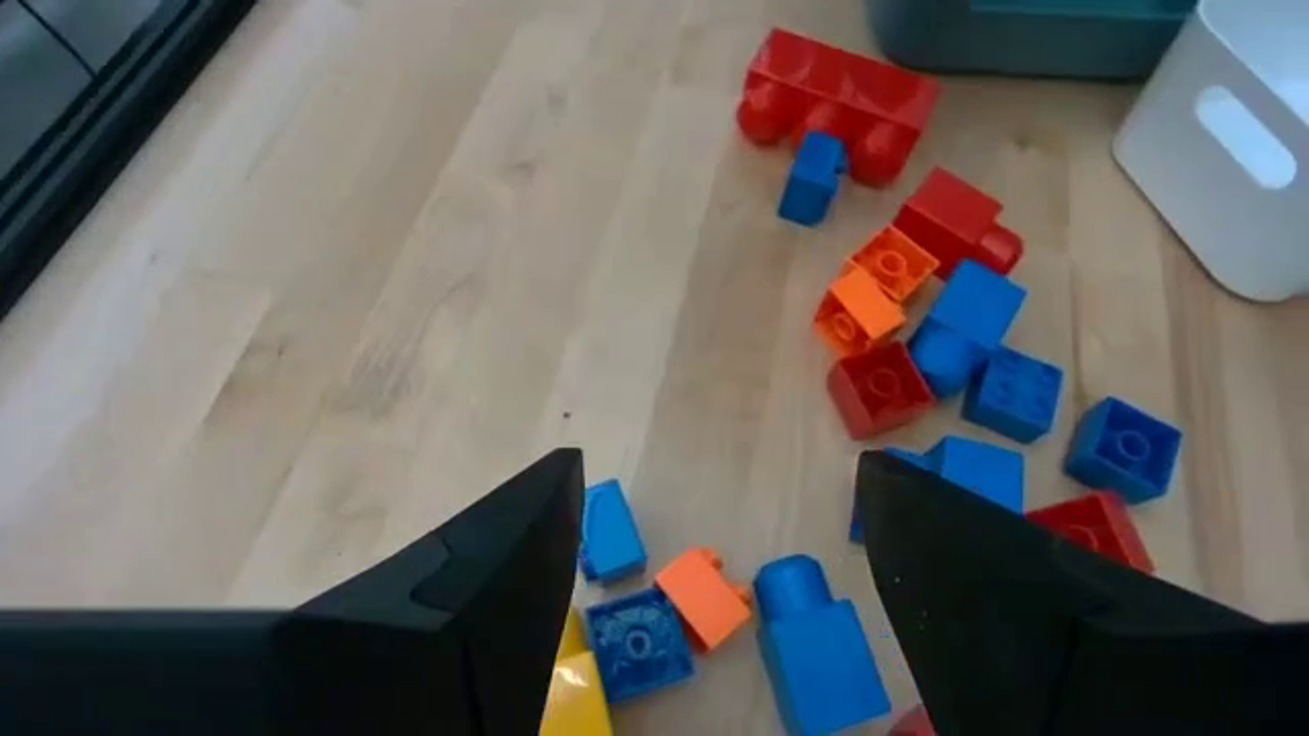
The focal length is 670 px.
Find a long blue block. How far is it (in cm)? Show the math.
Location: (829, 694)
Opposite edges: (764, 662), (859, 626)
Span in the image = sqrt((859 - 764)^2 + (662 - 626)^2) = 102 px
Actual span: about 3.5 cm
Depth = focal length * actual span / span in the image = 670 * 3.5 / 102 = 23.0 cm
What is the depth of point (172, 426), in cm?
27.7
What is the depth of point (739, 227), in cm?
33.2
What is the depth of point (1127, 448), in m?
0.273
